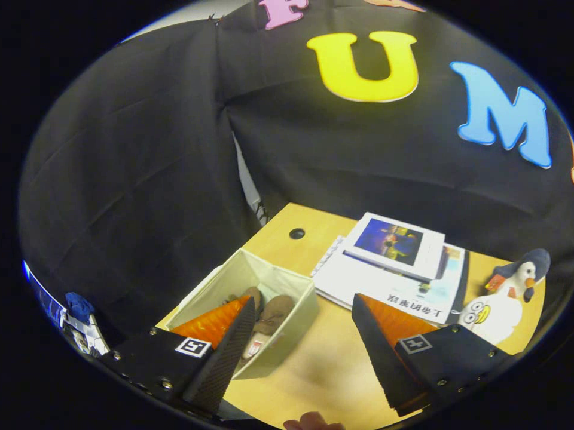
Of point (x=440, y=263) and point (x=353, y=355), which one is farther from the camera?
point (x=440, y=263)
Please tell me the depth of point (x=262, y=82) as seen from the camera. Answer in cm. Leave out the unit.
62.3
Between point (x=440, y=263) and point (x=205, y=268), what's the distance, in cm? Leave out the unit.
110.2
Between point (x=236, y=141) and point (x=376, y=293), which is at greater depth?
point (x=236, y=141)
